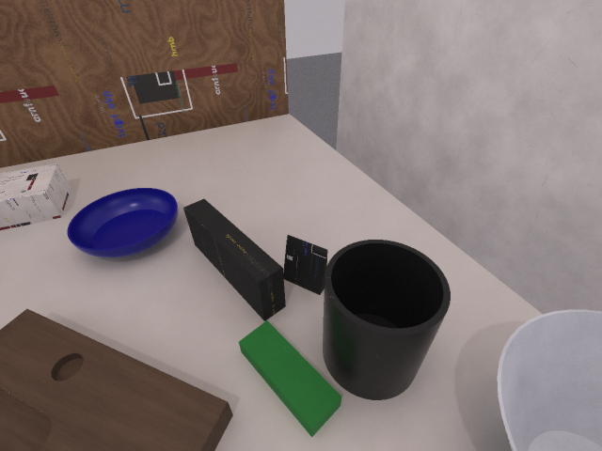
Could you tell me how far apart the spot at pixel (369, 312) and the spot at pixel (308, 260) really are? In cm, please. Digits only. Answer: 7.0
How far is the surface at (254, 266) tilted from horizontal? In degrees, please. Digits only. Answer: 0
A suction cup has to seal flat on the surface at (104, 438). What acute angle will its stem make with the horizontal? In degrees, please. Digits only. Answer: 90
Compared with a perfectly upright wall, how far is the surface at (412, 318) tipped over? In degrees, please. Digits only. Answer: 1
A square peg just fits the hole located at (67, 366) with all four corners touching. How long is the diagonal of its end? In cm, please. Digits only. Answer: 2.0
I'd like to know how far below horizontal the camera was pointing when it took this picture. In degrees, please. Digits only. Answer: 40
